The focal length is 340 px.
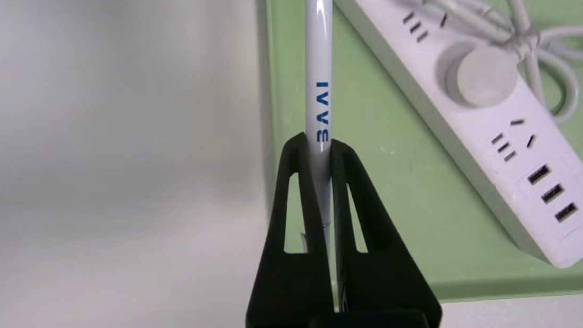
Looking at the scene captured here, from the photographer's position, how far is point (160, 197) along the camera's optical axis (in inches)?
8.68

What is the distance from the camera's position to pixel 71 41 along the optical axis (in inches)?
8.31

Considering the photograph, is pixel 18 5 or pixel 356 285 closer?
pixel 356 285

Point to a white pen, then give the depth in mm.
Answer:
(319, 48), 116 mm

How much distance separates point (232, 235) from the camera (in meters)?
0.224

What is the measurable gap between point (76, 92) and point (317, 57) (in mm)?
175

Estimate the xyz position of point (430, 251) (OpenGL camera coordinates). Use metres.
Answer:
(0.092, -0.058, -0.225)

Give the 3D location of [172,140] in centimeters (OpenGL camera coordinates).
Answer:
(-7.6, 1.5, -21.8)

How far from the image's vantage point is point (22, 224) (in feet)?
0.720

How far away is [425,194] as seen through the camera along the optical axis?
22.2cm

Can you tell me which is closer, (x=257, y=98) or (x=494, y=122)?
(x=494, y=122)

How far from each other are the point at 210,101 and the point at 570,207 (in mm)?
222

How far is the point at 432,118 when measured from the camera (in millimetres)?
202

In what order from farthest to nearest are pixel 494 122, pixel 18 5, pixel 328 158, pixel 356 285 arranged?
pixel 18 5 → pixel 494 122 → pixel 328 158 → pixel 356 285

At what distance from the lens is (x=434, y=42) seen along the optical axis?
0.183 metres

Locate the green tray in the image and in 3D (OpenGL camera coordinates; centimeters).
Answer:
(413, 200), at (8.0, -2.4, -22.2)

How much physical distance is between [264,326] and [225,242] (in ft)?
0.529

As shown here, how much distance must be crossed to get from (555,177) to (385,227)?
0.533 ft

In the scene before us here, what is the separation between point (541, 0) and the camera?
0.213m
